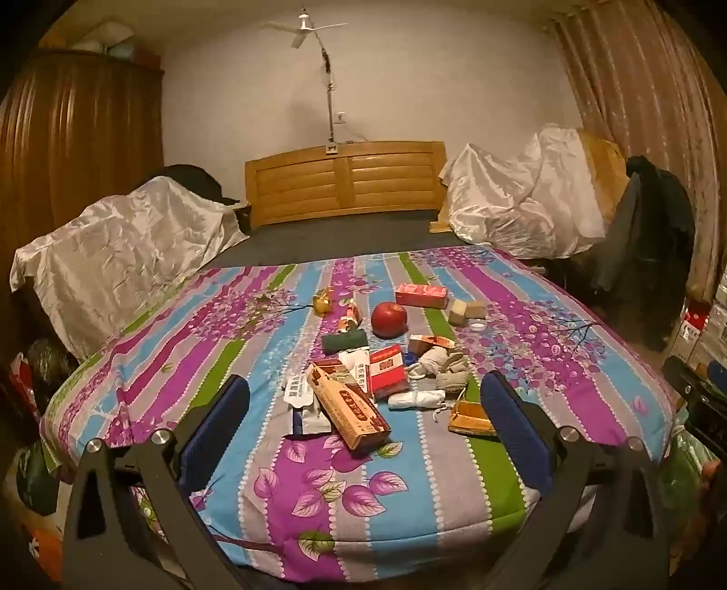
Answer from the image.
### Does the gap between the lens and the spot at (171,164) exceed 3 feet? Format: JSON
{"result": true}

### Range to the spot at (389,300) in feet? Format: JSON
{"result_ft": 2.5}

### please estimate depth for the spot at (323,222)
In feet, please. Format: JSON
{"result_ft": 6.0}

